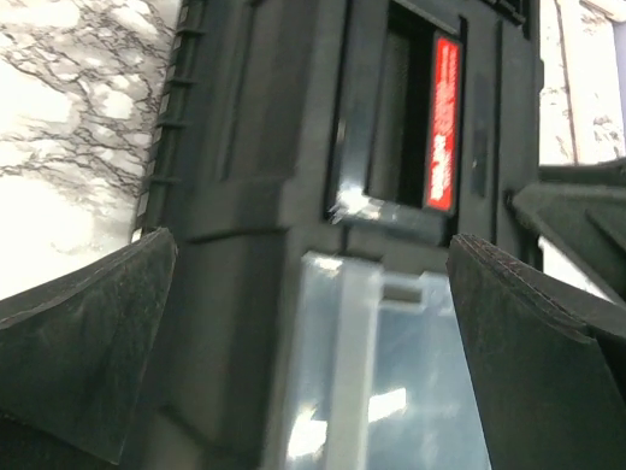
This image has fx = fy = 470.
To be in line with the toolbox at 306,133, the fingertips should slide 0.004 m left.
Moving straight along its axis, the tool tip reaches the level of the toolbox at 306,133 after 0.052 m.
